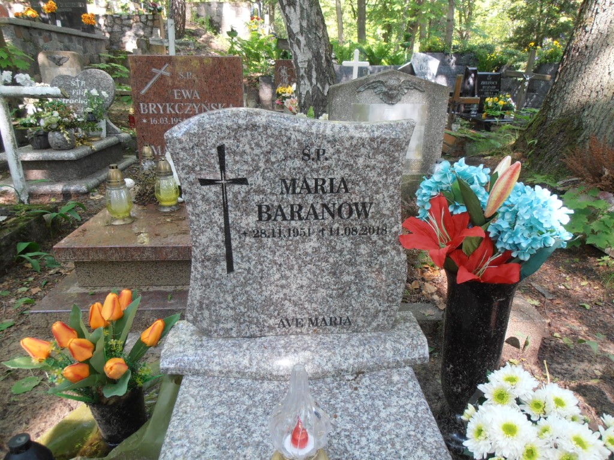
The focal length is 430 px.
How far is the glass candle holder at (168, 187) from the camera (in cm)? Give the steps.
Edges: (164, 156), (164, 211)
Physical size: about 25.6 cm
Size in the image = 211 - 156 = 55 px
Depth = focal length * physical size / size in the image = 430 * 25.6 / 55 = 200.1 cm
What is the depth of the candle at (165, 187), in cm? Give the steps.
Edges: (165, 156), (165, 212)
Physical size: about 25.5 cm
Size in the image = 212 - 156 = 56 px
Depth = focal length * physical size / size in the image = 430 * 25.5 / 56 = 195.8 cm
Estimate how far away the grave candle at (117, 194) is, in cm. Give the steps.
Edges: (116, 164), (119, 224)
Physical size: about 25.0 cm
Size in the image = sqrt((119 - 116)^2 + (224 - 164)^2) = 60 px
Depth = focal length * physical size / size in the image = 430 * 25.0 / 60 = 179.2 cm
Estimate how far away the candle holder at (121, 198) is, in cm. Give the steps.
Edges: (111, 164), (124, 224)
Physical size: about 25.3 cm
Size in the image = sqrt((124 - 111)^2 + (224 - 164)^2) = 61 px
Depth = focal length * physical size / size in the image = 430 * 25.3 / 61 = 178.3 cm
